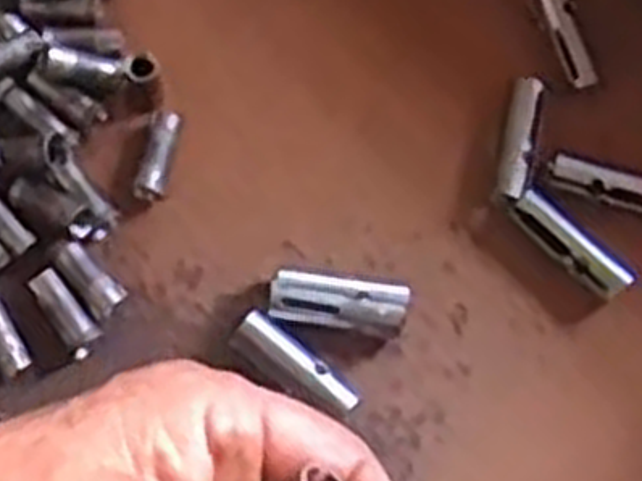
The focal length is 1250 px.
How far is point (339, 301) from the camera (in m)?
0.342
